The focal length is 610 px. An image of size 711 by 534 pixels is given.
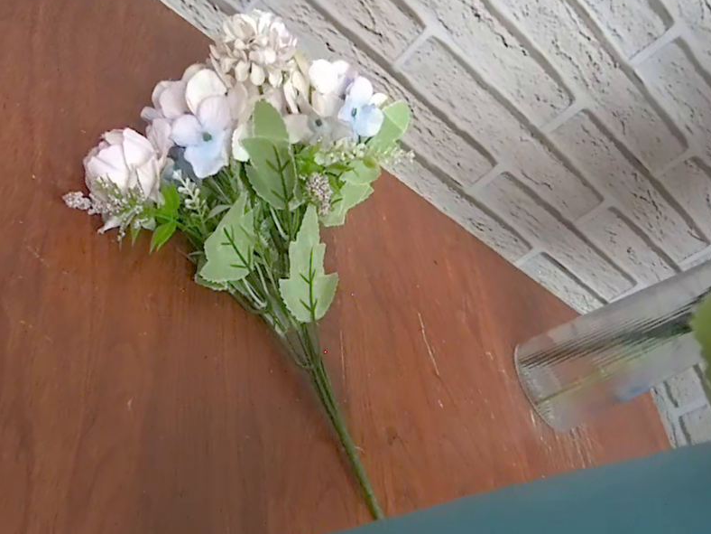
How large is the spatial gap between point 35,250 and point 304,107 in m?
0.160

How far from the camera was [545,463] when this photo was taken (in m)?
0.536

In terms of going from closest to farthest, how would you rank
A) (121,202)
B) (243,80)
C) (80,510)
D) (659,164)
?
(80,510), (121,202), (243,80), (659,164)

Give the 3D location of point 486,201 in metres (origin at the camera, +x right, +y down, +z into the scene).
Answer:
(0.140, -0.067, 0.687)

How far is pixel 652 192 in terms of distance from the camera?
2.309ft

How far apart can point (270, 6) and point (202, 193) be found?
0.764 feet

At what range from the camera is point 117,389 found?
0.274 m

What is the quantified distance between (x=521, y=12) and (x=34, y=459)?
1.593 ft

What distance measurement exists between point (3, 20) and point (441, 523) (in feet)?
1.107

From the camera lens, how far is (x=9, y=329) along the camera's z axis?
250 millimetres

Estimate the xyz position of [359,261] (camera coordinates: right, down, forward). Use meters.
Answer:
(0.001, -0.003, 0.481)

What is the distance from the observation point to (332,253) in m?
0.459

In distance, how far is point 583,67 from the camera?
578 millimetres

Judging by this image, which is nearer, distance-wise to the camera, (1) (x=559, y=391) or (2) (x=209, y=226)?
(2) (x=209, y=226)

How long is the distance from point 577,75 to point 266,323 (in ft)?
1.280

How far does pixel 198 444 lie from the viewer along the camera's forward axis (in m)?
0.292

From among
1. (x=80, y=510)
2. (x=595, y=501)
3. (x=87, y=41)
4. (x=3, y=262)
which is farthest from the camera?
(x=87, y=41)

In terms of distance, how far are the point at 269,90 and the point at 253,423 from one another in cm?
16.9

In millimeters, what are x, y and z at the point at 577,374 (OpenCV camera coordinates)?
(196, 91, 563)

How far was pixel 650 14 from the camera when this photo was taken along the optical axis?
0.545 m

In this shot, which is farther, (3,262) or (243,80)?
(243,80)

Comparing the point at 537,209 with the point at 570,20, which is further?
the point at 537,209

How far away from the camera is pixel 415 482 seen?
0.397 metres
